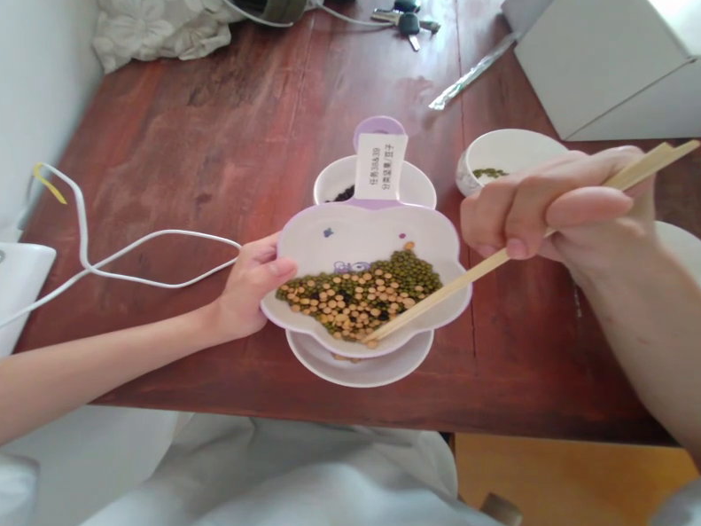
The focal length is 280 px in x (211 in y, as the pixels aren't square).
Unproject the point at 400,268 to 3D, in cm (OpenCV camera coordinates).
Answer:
(3.8, 0.6, 22.9)

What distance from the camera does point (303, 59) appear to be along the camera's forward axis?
36.6 centimetres

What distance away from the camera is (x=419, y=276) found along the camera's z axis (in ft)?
0.763

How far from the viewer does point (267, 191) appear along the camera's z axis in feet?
1.010

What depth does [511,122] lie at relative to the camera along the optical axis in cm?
39.9

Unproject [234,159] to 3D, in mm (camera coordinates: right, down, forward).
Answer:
(-138, -164, 309)

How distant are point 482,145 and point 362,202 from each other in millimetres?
212

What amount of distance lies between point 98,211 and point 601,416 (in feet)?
1.903

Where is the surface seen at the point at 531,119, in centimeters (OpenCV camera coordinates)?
(24.4, -26.1, 40.4)

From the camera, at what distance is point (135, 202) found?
27.4 centimetres

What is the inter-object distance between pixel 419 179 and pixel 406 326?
18.7 centimetres

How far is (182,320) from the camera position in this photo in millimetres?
210

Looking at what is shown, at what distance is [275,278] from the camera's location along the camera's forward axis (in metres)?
0.161

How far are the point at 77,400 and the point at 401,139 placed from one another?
0.348 meters

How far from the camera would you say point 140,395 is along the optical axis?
24.1 cm

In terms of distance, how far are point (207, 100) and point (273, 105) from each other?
0.083 metres

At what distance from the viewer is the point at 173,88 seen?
1.036ft

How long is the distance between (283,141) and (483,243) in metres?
0.290
